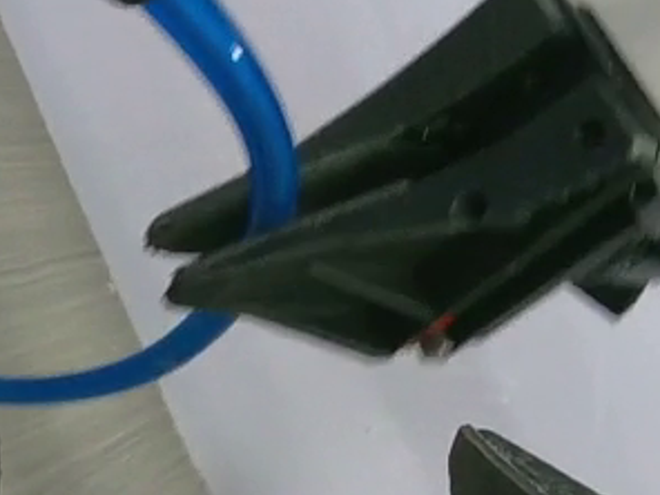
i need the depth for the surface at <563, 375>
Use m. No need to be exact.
Approximately 0.70 meters.
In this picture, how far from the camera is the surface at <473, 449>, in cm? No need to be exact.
Approximately 14 centimeters.
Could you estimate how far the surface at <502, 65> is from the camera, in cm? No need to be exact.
Approximately 24 centimeters.
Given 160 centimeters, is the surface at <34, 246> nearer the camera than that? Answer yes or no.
Yes.
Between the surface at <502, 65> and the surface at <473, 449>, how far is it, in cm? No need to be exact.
Approximately 13 centimeters.
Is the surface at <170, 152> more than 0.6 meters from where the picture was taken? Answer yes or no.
Yes.
